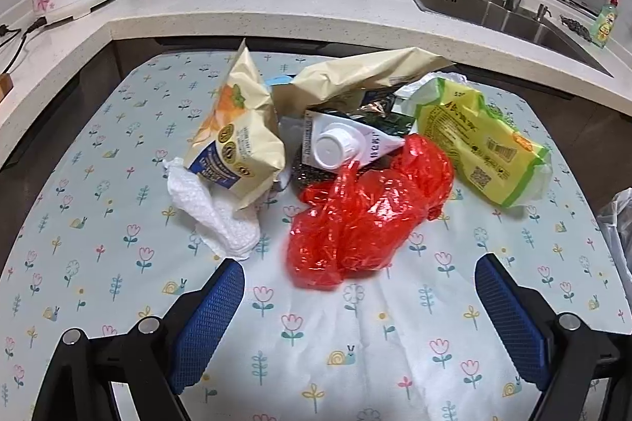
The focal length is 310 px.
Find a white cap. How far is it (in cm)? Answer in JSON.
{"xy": [337, 143], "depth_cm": 21.8}
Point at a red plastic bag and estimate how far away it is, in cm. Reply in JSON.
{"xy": [354, 224], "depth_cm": 19.6}
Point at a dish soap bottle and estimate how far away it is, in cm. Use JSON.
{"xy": [601, 28], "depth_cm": 81.0}
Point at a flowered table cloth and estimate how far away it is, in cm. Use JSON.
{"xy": [382, 387], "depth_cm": 17.7}
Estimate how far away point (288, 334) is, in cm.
19.6
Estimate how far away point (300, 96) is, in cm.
22.0
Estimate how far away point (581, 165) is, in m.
0.707
